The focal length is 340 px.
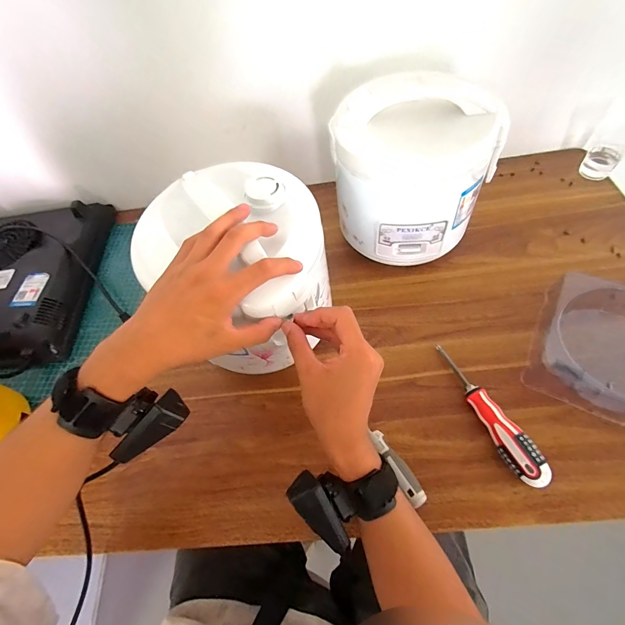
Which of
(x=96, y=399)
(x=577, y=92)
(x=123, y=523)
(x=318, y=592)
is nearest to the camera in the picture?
(x=96, y=399)

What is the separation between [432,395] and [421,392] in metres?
0.015

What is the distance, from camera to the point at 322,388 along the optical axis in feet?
0.949

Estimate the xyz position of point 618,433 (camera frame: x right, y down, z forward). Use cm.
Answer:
(35.1, 13.8, 39.0)

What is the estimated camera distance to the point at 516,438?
0.375 m

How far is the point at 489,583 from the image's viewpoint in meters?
1.205

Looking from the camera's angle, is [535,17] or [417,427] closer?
[417,427]

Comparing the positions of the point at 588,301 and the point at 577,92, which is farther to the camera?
the point at 577,92

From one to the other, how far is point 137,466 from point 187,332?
0.278 meters

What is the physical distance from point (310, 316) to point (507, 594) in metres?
1.430

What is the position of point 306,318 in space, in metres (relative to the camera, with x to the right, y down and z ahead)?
(-0.006, 0.005, 0.316)

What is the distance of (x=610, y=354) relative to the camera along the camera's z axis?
44.8cm

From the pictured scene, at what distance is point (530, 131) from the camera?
25.01 inches

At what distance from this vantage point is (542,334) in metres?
0.468

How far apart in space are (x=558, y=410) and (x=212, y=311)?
422 mm

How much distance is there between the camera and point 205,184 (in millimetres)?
369

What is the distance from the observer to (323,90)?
0.534 meters

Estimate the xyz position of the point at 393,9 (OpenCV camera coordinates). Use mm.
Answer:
(142, -533, 599)

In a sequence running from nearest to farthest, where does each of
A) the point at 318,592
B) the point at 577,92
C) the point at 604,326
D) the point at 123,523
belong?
the point at 123,523 → the point at 604,326 → the point at 318,592 → the point at 577,92

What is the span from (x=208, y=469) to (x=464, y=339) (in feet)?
1.260

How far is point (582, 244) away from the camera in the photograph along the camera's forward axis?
0.545m

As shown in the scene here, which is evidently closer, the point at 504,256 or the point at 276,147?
the point at 504,256

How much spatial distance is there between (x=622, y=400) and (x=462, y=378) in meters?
0.185
